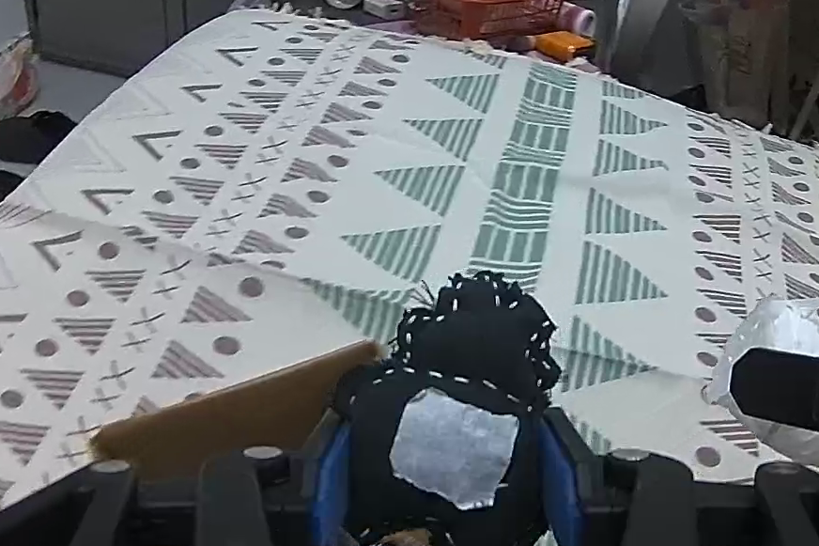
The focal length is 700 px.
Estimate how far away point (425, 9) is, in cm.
79.4
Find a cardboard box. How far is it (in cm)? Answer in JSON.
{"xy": [275, 408], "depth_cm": 33.1}
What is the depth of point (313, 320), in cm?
46.2
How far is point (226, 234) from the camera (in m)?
0.53
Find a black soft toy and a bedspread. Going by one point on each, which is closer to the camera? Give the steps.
Black soft toy: at (479, 349), depth ≈ 14.5 cm
Bedspread: at (259, 200), depth ≈ 55.7 cm
Comparison: 14.5 < 55.7
Closer: black soft toy
